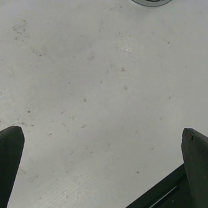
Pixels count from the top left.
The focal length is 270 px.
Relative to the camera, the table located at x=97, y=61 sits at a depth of 18.9 inches.
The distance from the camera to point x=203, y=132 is 20.5 inches.
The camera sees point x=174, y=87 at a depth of 20.3 inches.
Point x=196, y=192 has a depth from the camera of 4.8 inches.
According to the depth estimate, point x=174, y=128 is 19.9 inches from the camera.
